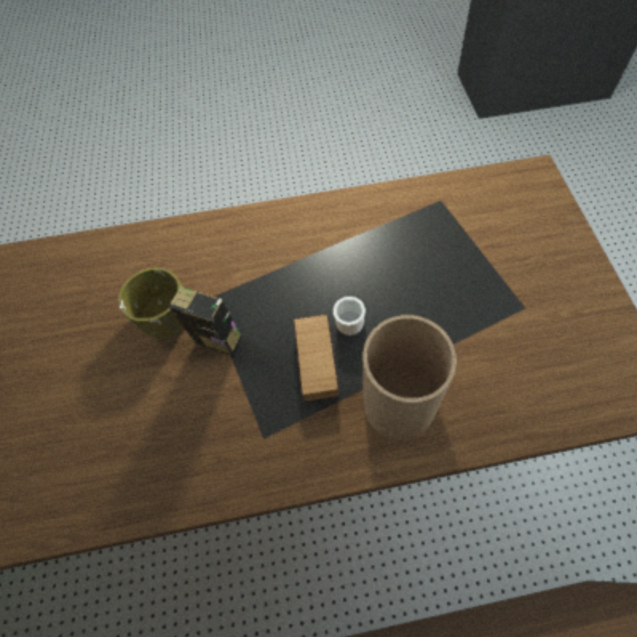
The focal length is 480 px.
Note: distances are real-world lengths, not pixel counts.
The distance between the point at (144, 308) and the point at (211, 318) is 23.8cm.
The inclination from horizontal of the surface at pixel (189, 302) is 1°.
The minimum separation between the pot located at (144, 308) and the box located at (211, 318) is 2.8cm.
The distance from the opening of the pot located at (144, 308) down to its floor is 7.5cm.
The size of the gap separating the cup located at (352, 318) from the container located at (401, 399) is 8.3cm.
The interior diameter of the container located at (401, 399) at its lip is 10.9cm.
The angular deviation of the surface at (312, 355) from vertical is 90°.
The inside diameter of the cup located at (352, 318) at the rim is 4.5cm.
